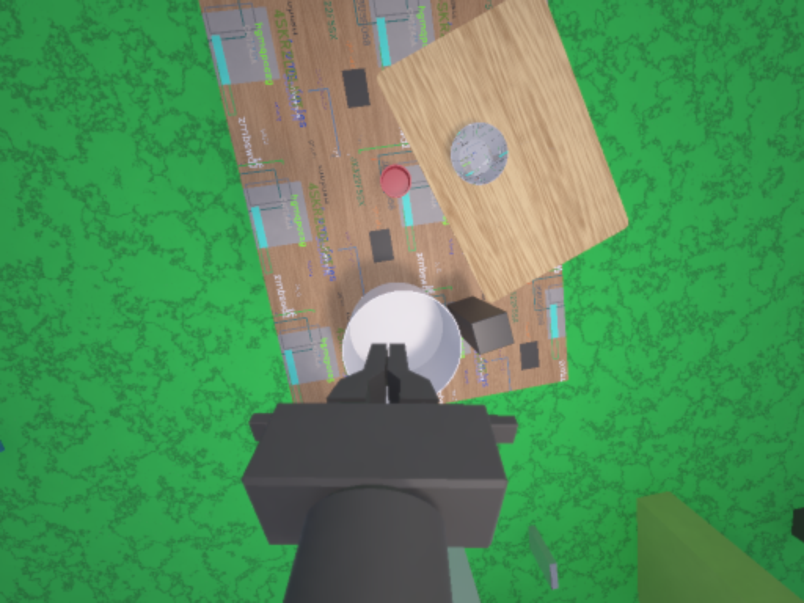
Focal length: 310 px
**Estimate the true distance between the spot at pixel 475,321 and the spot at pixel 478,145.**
Approximately 0.317 metres

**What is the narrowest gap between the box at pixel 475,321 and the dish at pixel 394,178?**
Approximately 0.213 metres

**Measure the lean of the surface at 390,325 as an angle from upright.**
Approximately 90°

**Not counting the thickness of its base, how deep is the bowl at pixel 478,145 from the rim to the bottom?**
Approximately 0.020 metres

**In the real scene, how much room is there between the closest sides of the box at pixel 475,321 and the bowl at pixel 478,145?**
Approximately 0.197 metres

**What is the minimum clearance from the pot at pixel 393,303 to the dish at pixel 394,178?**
Approximately 0.148 metres

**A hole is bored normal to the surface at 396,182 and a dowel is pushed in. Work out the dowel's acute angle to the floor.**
Approximately 89°

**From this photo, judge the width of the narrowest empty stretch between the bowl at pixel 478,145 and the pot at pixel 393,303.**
Approximately 0.200 metres

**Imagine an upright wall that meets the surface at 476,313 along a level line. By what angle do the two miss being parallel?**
Approximately 1°

